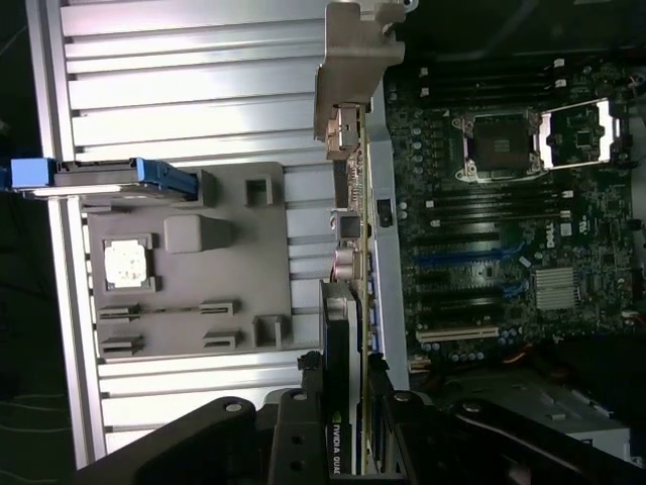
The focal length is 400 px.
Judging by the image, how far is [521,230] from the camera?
43.1cm

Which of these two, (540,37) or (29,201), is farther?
(29,201)

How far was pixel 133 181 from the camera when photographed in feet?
0.947

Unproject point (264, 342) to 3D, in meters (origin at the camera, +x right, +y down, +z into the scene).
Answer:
(-0.060, 0.100, 0.421)

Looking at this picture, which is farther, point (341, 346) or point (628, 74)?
point (628, 74)

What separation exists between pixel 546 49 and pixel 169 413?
22.57 inches

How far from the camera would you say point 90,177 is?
0.942 ft

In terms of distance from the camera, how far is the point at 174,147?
44.4cm

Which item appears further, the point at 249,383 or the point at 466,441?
the point at 249,383

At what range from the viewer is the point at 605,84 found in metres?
0.422

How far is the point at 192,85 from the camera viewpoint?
0.440 m

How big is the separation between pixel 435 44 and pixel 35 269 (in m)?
1.416

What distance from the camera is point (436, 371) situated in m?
0.376

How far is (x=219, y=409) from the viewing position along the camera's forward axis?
0.098 metres

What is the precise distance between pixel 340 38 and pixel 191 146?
0.363 m

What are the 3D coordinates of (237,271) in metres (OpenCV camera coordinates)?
(-0.094, 0.027, 0.444)

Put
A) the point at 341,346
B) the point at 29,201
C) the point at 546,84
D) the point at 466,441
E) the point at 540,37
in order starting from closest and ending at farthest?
the point at 466,441 → the point at 341,346 → the point at 540,37 → the point at 546,84 → the point at 29,201

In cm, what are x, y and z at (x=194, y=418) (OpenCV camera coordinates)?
(-3.0, 4.0, 9.3)

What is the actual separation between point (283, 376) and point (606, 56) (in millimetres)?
498

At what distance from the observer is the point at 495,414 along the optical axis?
3.83 inches

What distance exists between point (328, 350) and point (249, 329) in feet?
1.053

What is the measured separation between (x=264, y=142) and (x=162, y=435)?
0.391 m

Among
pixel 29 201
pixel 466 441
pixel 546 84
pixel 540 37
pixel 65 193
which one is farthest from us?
pixel 29 201
